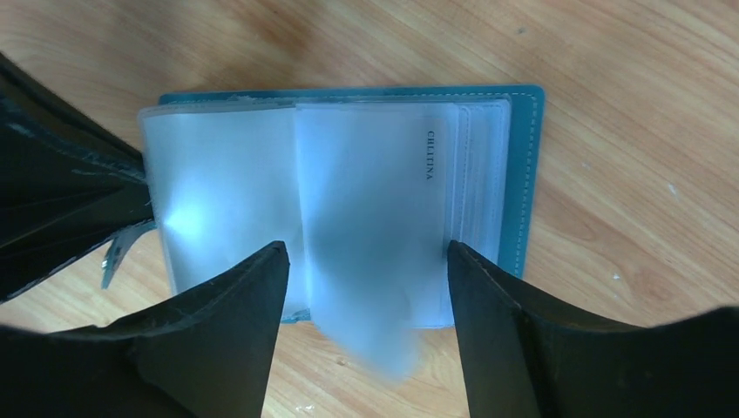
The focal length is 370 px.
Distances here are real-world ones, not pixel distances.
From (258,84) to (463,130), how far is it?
0.281 feet

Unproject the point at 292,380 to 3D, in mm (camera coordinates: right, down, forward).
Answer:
(-39, 91, 196)

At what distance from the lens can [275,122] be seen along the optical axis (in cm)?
13.7

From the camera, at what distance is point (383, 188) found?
0.461ft

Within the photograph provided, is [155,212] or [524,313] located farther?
[155,212]

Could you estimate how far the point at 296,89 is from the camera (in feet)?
0.502

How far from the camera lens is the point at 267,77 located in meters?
0.154

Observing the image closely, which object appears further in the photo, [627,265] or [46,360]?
[627,265]

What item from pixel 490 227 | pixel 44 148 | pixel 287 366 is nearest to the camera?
pixel 44 148

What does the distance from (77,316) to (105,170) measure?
13.7cm

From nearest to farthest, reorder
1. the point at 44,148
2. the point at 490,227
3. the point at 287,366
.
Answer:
the point at 44,148, the point at 490,227, the point at 287,366

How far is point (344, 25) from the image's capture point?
143 mm

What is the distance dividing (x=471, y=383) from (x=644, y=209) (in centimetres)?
9.9

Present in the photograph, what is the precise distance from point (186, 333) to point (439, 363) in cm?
14.1

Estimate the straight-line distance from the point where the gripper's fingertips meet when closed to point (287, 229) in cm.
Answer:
2.7

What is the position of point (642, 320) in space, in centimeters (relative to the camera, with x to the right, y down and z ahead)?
(11.8, 4.9, 15.8)

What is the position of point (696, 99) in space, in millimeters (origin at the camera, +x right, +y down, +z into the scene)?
(118, -38, 132)

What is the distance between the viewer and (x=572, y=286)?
158mm

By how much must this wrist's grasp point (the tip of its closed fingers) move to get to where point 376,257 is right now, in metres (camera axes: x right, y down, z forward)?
(0.010, 0.002, 0.001)

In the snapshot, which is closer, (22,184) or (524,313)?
(524,313)

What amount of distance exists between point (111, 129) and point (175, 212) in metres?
0.067

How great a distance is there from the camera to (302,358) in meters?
0.191

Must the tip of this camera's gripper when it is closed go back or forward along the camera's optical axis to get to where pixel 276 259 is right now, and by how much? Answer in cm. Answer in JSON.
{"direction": "back", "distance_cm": 1.8}

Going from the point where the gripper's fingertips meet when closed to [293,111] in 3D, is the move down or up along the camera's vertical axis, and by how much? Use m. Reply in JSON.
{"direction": "up", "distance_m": 0.053}

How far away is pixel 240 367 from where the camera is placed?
0.314ft

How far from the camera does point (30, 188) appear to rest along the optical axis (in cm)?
10.8
